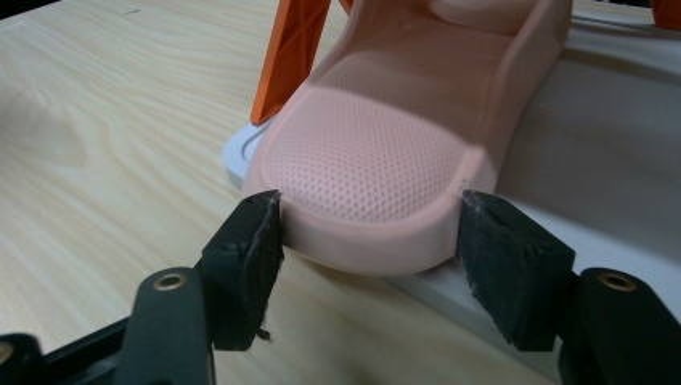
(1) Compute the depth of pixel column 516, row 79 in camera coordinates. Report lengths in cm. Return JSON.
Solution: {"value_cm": 15.3}
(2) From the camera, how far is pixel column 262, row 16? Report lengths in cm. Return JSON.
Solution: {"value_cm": 31.7}
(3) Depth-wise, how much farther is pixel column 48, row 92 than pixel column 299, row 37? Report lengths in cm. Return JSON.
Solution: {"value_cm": 6.6}
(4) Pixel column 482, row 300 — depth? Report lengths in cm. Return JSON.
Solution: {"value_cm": 8.2}
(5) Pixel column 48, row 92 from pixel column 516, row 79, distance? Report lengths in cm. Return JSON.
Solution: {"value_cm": 30.1}
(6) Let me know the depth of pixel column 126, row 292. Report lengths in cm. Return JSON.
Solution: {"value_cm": 13.6}
